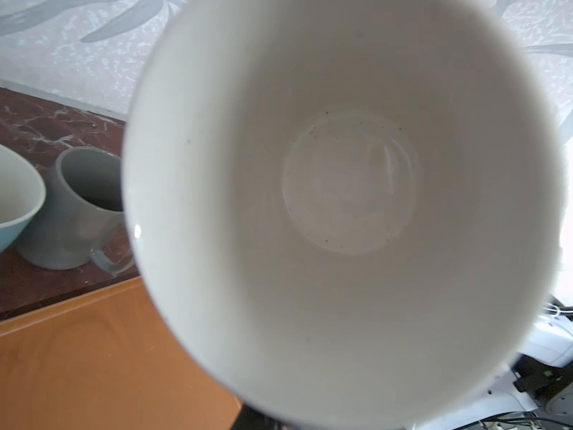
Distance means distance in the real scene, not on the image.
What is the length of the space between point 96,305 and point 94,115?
331 millimetres

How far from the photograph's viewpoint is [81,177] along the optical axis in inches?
11.14

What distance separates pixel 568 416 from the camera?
0.294 meters

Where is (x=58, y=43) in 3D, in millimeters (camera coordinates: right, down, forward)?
(-342, -242, 388)

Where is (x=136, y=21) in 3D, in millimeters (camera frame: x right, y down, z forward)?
(-248, -302, 420)

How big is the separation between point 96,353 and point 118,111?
1.482 feet

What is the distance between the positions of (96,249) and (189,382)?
0.196 meters

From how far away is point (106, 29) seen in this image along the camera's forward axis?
0.406m

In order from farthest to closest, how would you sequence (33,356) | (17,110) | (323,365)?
(17,110) → (33,356) → (323,365)

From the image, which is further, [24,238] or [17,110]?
[17,110]

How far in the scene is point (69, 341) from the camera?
26.5 cm

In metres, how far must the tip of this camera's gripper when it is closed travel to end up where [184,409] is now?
0.306

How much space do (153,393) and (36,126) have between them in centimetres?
37.5

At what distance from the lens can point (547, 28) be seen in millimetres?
518

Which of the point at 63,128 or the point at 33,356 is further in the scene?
the point at 63,128

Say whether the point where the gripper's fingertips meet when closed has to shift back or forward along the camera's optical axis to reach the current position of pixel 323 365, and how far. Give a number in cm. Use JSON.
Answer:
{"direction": "back", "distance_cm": 3.1}

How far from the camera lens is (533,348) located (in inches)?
11.07

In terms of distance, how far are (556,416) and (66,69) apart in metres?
0.874

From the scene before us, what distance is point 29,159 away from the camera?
33.5cm

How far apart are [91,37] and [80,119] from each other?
12.1cm

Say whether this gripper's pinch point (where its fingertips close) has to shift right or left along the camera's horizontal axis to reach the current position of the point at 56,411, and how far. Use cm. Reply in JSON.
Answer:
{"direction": "left", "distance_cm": 21.2}

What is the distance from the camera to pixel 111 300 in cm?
31.4

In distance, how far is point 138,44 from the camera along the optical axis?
449mm

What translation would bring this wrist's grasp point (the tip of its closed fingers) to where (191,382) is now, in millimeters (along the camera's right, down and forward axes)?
(-131, 158, 237)

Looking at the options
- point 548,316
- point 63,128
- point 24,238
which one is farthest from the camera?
point 63,128

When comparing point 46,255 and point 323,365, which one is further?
point 46,255

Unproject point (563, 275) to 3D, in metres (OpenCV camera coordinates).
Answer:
(0.704, 0.144, 0.562)
